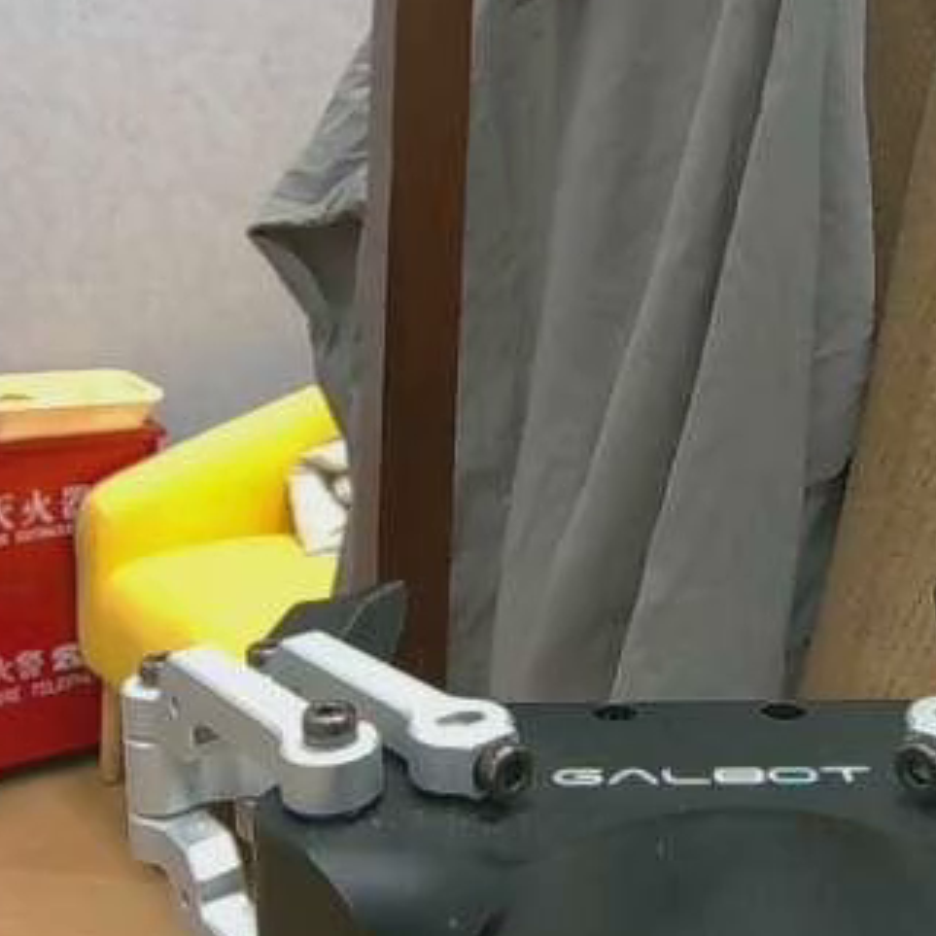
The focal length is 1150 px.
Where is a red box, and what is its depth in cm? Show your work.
Pixel: (4, 689)
Edge pixels: (34, 441), (34, 759)
Span in pixels = 759 - 441 = 318 px
Actual span ≈ 48.6 cm
Depth = focal length × actual span / span in pixels = 1150 × 48.6 / 318 = 175.8 cm
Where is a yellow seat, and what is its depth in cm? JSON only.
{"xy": [190, 558], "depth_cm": 166.0}
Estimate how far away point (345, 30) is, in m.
2.31
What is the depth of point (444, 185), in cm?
44.6
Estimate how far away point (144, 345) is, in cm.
210.3
